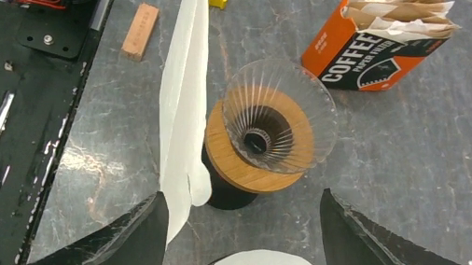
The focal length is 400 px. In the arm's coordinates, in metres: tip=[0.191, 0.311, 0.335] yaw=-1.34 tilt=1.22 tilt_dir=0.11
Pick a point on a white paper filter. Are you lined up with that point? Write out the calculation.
White paper filter: at (185, 185)
Going straight down, the gripper lands at: (157, 259)
Error right in the image ≈ -0.020 m (as if seen from straight overhead; perspective puts the point's pixel right of the landing spot)
Error up in the image ≈ 0.008 m
Image right, in the arm's axes = (cos(yaw), sin(yaw)) = (cos(-1.34), sin(-1.34)) = (0.229, -0.973)
Image up, in the arm's axes = (-sin(yaw), cos(yaw)) = (0.973, 0.229)
Move = error right × image right + error up × image up = -0.020 × (0.229, -0.973) + 0.008 × (0.973, 0.229) = (0.003, 0.021) m
Goal = tip + move = (0.191, 0.311) + (0.003, 0.021) = (0.194, 0.332) m
Length of the move = √(0.003² + 0.021²) = 0.021 m
Lined up (within 0.02 m)? 0.021 ≥ 0.02, so no
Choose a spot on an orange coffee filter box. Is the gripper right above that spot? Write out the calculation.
Orange coffee filter box: at (385, 28)
Going straight down, the gripper lands at: (157, 259)
Error right in the image ≈ 0.217 m
Error up in the image ≈ 0.243 m
Image right, in the arm's axes = (cos(yaw), sin(yaw)) = (cos(-1.34), sin(-1.34)) = (0.229, -0.973)
Image up, in the arm's axes = (-sin(yaw), cos(yaw)) = (0.973, 0.229)
Move = error right × image right + error up × image up = 0.217 × (0.229, -0.973) + 0.243 × (0.973, 0.229) = (0.286, -0.155) m
Goal = tip + move = (0.191, 0.311) + (0.286, -0.155) = (0.477, 0.156) m
Length of the move = √(0.286² + (-0.155)²) = 0.325 m
Lined up (within 0.02 m)? 0.325 ≥ 0.02, so no
